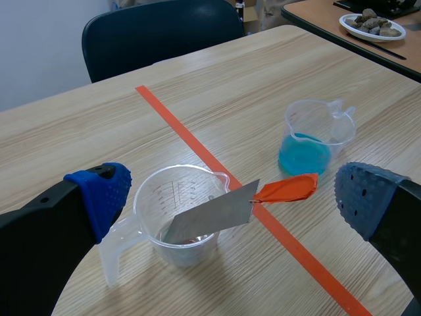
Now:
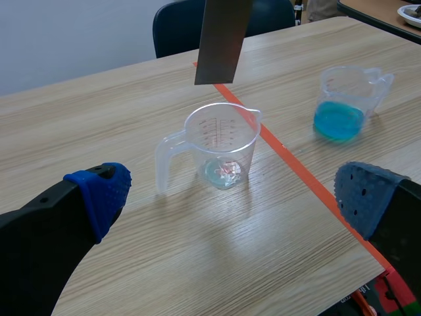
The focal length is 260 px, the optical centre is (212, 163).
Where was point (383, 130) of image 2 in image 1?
[347, 162]
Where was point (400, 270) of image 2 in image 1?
on the gripper
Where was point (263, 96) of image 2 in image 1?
[220, 128]
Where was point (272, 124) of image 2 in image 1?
[234, 165]
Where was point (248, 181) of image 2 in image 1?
[217, 247]
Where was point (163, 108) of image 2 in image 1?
[104, 155]
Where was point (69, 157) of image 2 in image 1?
out of view
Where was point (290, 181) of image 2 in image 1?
[263, 241]
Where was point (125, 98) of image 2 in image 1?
[55, 143]
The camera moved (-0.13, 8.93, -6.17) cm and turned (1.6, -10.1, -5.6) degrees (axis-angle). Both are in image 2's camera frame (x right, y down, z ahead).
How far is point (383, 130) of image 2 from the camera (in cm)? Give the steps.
Same point in image 1: (347, 162)
Lens distortion: small
Corrected for the turn = (347, 162) rotated by (-1.6, 10.1, 5.6) degrees = (411, 187)
Disparity in y = 187 - 130 = 57 px
Pixels from centre = 187 - 163 = 24 px
Depth = (focal length * move down - pixels from centre * move ahead) / disparity = (260 * 8.93 - 24 * (-6.17)) / 57 = (2321.8 - (-148.08)) / 57 = 2469.88 / 57 = 43.3 cm
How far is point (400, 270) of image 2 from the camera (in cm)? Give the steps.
Same point in image 1: it moves with the camera, so can't triangulate
Depth ≈ 8.2 cm
